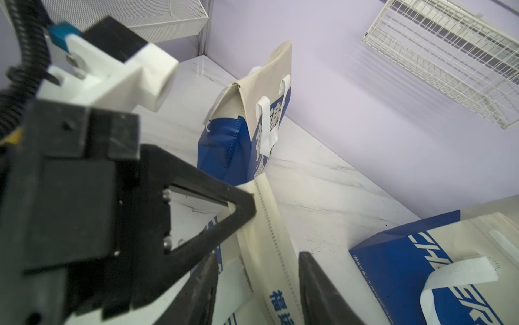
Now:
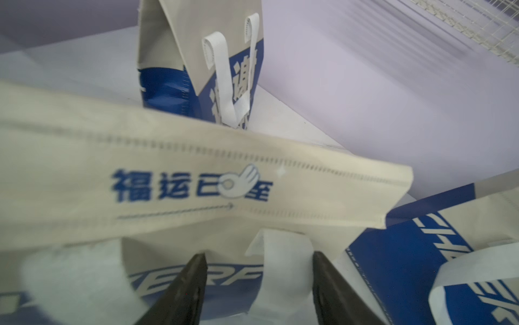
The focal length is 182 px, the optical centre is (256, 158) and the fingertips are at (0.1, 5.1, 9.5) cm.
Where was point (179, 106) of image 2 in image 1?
[230, 141]
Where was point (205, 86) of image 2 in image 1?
[255, 132]
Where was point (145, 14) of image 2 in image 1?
[227, 94]
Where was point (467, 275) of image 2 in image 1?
[447, 280]
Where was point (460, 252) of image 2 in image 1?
[443, 263]
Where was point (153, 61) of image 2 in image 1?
[220, 114]
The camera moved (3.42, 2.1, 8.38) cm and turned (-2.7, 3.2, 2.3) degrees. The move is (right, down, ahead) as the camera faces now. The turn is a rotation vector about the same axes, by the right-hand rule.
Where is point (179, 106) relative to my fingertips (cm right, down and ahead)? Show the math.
Same point in image 1: (230, 141)
Lens distortion: small
With the camera's turn undone = (230, 141) rotated by (2.7, -3.2, -2.3) degrees = (219, 133)
Disparity in x = 219 − 179 = 40 px
Pixels from centre = 219 − 256 = -37 px
Depth = (focal length × move right − pixels from centre × move ahead) / disparity = (182 × 3.42 − (-37) × 8.38) / 40 = (622.44 − (-310.06)) / 40 = 932.5 / 40 = 23.3 cm
Right of the camera ≈ -9.8 cm
Down from the camera ≈ -6.2 cm
Offset = (right, down, depth) − fingertips = (-9.8, -6.2, 23.3) − (0.1, 5.1, 9.5) = (-9.9, -11.3, 13.8) cm
Between the fingers? no
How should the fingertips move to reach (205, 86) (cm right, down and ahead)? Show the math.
Same point in image 1: (255, 132)
Lens distortion: small
With the camera's turn undone = (255, 132) rotated by (2.7, -3.2, -2.3) degrees = (244, 123)
Disparity in x = 244 − 205 = 39 px
Pixels from centre = 244 − 256 = -12 px
Depth = (focal length × move right − pixels from centre × move ahead) / disparity = (182 × 3.42 − (-12) × 8.38) / 39 = (622.44 − (-100.56)) / 39 = 723 / 39 = 18.5 cm
Right of the camera ≈ -5.2 cm
Down from the camera ≈ -6.8 cm
Offset = (right, down, depth) − fingertips = (-5.2, -6.8, 18.5) − (0.1, 5.1, 9.5) = (-5.3, -11.9, 9.0) cm
Between the fingers? no
